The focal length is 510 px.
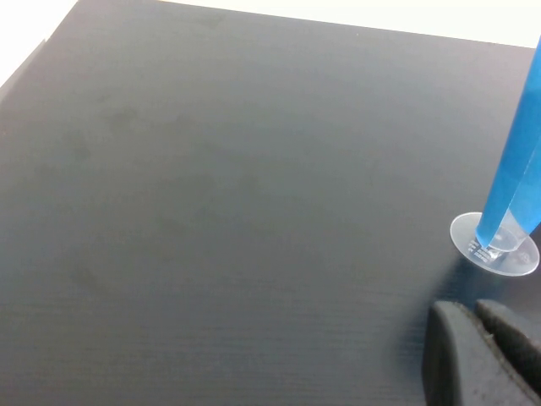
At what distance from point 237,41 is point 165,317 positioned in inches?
13.44

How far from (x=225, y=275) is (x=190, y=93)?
0.649 ft

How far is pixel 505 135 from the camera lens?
16.92 inches

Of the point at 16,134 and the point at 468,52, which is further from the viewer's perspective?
the point at 468,52

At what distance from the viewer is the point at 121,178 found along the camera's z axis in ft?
1.053

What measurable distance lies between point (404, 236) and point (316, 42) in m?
0.291

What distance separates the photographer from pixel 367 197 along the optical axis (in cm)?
33.8

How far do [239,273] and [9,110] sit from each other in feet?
0.717

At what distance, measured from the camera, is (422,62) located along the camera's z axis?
1.735ft

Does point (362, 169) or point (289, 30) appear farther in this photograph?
point (289, 30)

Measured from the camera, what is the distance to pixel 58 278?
0.839ft

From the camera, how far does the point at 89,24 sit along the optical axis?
491 mm

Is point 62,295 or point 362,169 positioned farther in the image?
point 362,169

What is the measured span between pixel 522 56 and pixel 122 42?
432 mm

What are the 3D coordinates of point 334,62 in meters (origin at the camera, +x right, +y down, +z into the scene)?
(0.060, -0.142, 0.500)

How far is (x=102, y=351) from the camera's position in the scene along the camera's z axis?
0.228 meters

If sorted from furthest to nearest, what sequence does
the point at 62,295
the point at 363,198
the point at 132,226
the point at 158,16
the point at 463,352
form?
the point at 158,16, the point at 363,198, the point at 132,226, the point at 62,295, the point at 463,352

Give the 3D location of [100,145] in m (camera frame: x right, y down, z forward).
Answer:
(-0.115, -0.042, 0.344)

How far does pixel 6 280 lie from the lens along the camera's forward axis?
25.2 centimetres

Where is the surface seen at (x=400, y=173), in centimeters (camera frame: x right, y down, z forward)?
(9.1, -2.4, 36.5)

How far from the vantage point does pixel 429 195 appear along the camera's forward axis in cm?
34.9

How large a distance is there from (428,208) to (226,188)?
13.3 centimetres

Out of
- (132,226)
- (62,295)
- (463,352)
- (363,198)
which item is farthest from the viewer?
(363,198)
